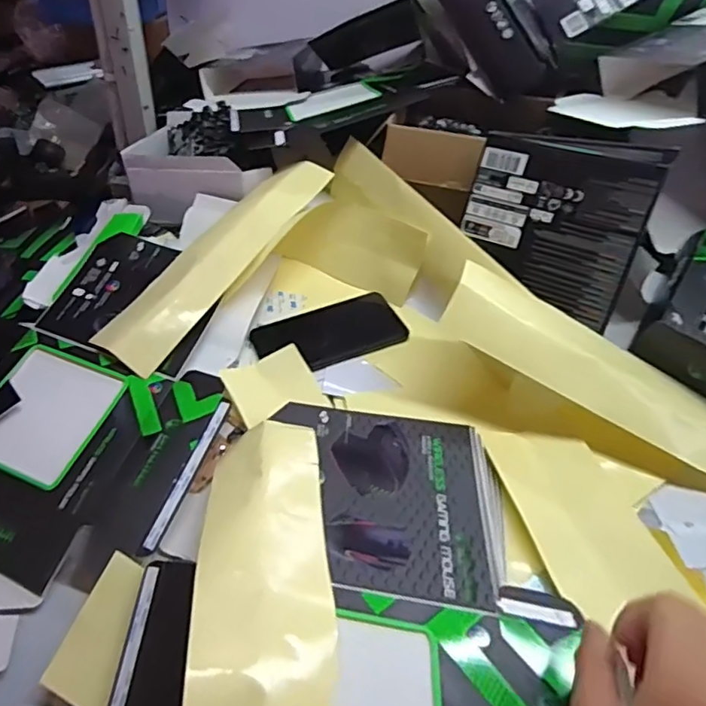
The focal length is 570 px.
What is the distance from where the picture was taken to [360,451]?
0.524m

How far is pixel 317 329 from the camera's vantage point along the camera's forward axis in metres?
0.654

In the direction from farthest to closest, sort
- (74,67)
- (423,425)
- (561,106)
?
1. (74,67)
2. (561,106)
3. (423,425)

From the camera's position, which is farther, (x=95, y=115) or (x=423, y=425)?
(x=95, y=115)

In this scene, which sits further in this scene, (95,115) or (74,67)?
(74,67)

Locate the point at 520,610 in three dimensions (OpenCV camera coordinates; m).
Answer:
(0.105, 0.167, 0.450)

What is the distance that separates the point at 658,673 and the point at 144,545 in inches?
12.86

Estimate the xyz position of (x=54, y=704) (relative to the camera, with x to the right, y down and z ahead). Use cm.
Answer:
(-21.0, 24.3, 41.0)

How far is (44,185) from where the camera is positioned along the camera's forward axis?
2.811 ft

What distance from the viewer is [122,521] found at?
0.461m

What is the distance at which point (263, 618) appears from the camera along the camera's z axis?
38.8cm

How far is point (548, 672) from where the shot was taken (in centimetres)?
42.1

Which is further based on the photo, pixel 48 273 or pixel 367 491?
pixel 48 273

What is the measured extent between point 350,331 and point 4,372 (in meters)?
0.372

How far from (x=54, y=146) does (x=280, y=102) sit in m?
0.406

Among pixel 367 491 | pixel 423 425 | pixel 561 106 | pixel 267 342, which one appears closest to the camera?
pixel 367 491

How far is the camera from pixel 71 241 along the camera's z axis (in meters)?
0.719

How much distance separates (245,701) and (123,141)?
795mm

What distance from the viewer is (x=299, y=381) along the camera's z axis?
59.5 cm

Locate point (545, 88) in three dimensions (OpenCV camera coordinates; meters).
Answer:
(0.256, -0.364, 0.803)

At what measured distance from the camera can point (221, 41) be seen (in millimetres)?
999

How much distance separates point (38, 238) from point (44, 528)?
0.450 m

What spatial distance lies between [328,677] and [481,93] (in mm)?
644
